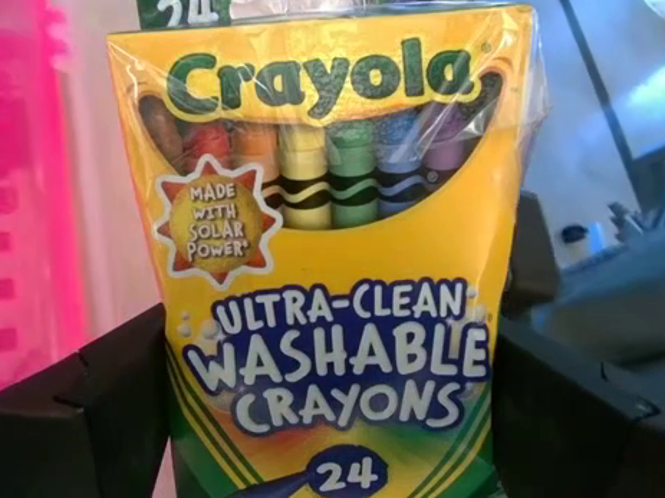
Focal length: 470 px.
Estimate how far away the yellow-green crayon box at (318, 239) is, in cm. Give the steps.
Real size ≈ 6.3 cm
Edge pixels: (148, 239), (512, 239)
Size in pixels = 512 - 148 = 364 px
Depth = focal length * real size / size in pixels = 470 * 6.3 / 364 = 8.1 cm
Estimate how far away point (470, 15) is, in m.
0.07
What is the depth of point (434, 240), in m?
0.08
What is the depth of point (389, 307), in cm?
7.9
